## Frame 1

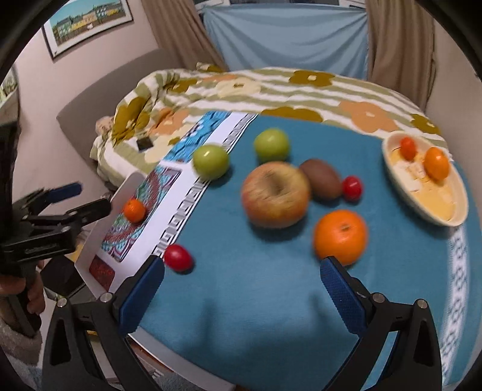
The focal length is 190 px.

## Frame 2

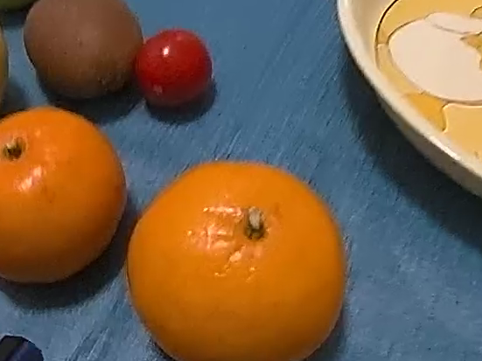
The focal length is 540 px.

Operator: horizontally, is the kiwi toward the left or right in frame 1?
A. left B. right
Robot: B.
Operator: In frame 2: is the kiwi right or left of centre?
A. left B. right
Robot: A.
